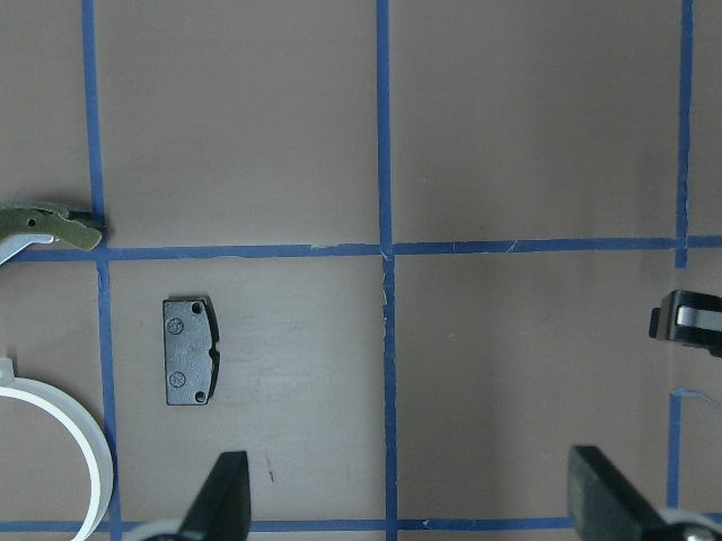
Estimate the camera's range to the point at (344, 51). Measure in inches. Approx. 16.6 inches
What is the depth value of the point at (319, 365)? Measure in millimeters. Approx. 442 millimeters
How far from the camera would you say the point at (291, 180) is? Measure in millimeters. Approx. 431 millimeters
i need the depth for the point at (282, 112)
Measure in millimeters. Approx. 426 millimeters
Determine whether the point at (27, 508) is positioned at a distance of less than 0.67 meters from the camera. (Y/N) Y
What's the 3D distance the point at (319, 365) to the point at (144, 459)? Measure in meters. Approx. 0.173 meters
